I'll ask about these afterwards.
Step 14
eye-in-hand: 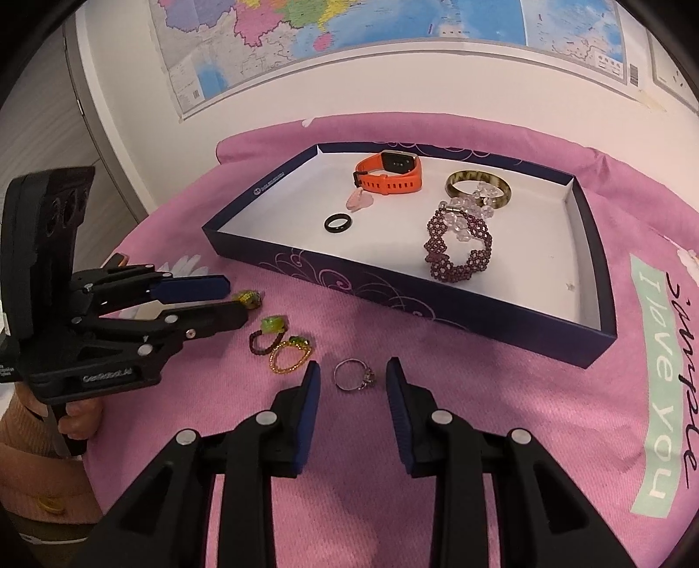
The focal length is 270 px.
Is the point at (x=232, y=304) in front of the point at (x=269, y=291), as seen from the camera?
Yes

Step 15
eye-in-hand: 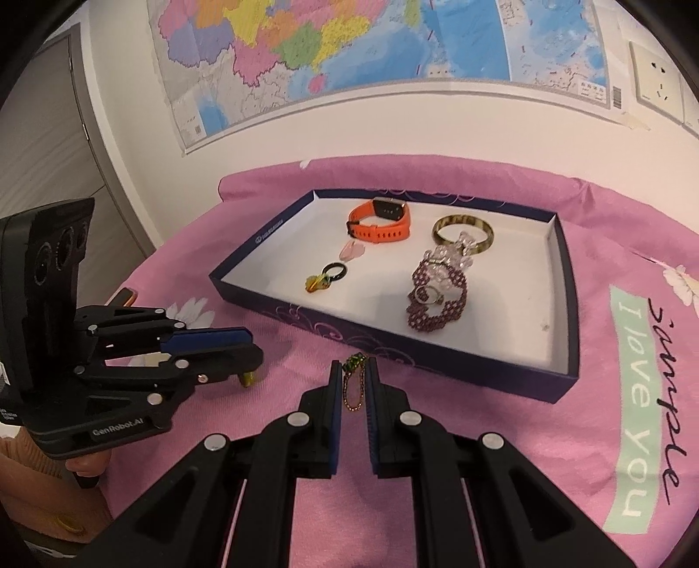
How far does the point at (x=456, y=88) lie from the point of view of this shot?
9.2 inches

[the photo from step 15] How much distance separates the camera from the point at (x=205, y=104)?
16.5 inches

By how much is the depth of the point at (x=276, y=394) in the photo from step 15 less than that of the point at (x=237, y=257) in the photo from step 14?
1.6 inches

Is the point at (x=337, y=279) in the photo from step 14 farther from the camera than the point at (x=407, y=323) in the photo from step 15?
No

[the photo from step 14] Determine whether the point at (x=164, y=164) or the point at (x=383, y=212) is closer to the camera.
The point at (x=383, y=212)

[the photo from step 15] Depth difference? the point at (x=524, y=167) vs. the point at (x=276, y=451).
7.6 inches

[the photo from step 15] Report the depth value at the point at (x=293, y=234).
12.2 inches

